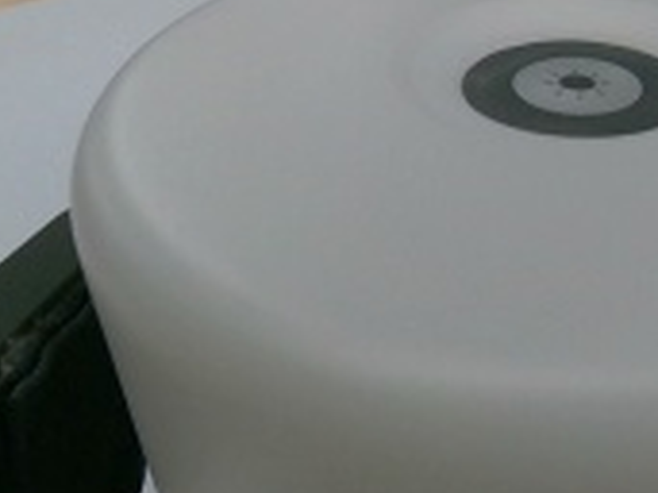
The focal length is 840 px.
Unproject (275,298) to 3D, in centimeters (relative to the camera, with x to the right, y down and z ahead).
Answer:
(-0.3, 0.3, 5.3)

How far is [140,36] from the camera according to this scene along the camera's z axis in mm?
364

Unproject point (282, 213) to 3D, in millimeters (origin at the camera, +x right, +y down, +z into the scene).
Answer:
(-3, -2, 58)

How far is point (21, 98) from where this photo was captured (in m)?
0.328

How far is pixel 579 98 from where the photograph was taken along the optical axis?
0.065 m

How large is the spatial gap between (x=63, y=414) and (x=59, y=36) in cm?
32.1

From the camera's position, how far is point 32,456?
0.075 meters

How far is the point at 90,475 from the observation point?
0.083 m

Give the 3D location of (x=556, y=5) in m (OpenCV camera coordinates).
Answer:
(0.022, -0.023, 0.077)

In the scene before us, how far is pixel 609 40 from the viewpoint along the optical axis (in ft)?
0.235

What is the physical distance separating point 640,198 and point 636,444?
0.061ft

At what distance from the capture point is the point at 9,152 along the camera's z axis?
0.983ft

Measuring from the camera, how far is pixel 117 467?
0.086 meters

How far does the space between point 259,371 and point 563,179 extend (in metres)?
0.025

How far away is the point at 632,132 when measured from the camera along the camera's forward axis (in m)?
0.061
